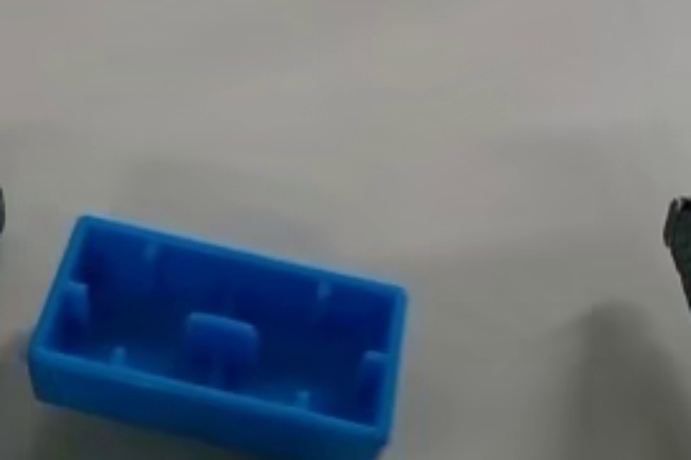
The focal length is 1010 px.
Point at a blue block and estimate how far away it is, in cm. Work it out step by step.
Location: (234, 349)
Edges: (47, 305), (394, 384)
Apparent size = √((394 - 47)² + (384 - 305)²) = 356 px
Real size ≈ 2.9 cm
Distance = focal length · real size / apparent size = 1010 · 2.9 / 356 = 8.2 cm
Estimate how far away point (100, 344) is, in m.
0.085
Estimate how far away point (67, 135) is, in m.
0.113
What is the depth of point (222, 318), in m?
0.083
